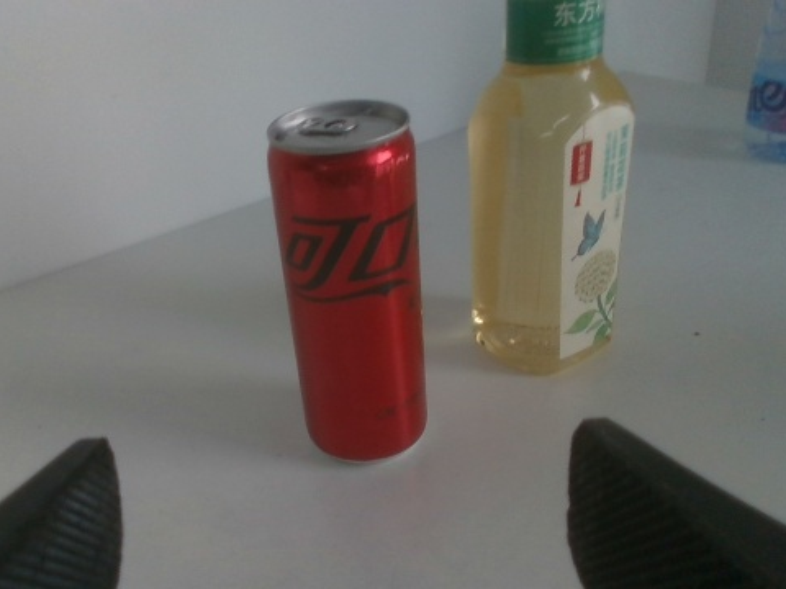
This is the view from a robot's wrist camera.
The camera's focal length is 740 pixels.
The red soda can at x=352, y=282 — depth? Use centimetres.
28.2cm
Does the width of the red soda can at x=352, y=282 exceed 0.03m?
Yes
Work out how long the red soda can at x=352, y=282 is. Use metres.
0.157m
